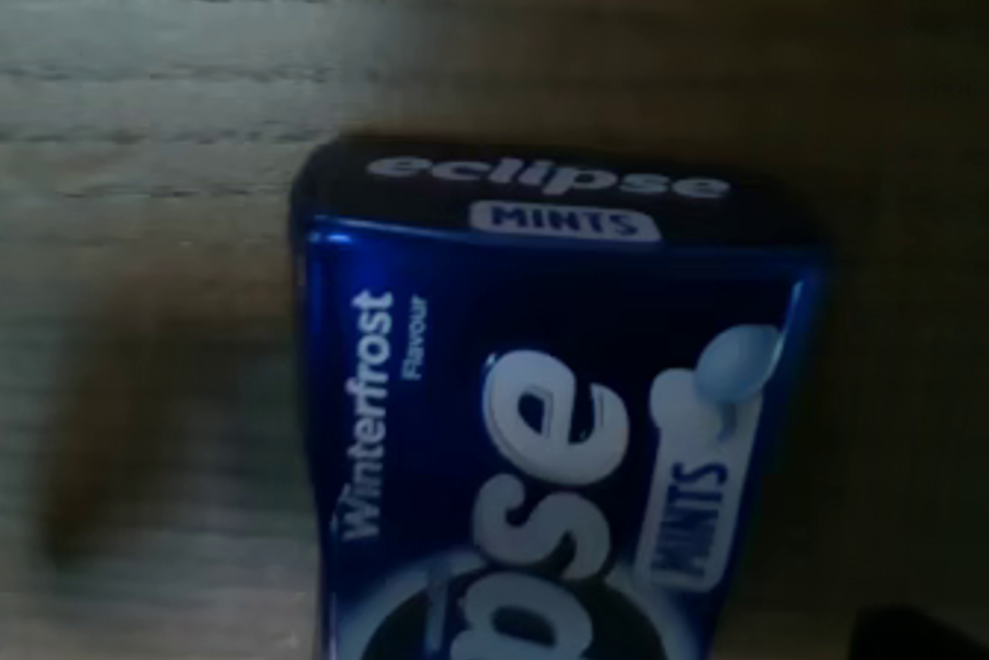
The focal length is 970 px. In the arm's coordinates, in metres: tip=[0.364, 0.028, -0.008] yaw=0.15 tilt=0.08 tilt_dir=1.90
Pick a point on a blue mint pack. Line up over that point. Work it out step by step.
Blue mint pack: pixel (540, 475)
Spot straight below the gripper: (430, 603)
Offset right in the picture ≈ 0.008 m
Offset up in the picture ≈ 0.027 m
Picture right, in the arm's axes = (cos(yaw), sin(yaw)) = (cos(0.15), sin(0.15)) = (0.989, 0.149)
Picture up, in the arm's axes = (-sin(yaw), cos(yaw)) = (-0.149, 0.989)
Move = offset right × picture right + offset up × picture up = 0.008 × (0.989, 0.149) + 0.027 × (-0.149, 0.989) = (0.004, 0.028) m
New position = tip + move = (0.364, 0.028) + (0.004, 0.028) = (0.368, 0.056) m
Distance to move = √(0.004² + 0.028²) = 0.028 m
Already lined up (within 0.02 m)? 0.028 ≥ 0.02, so no
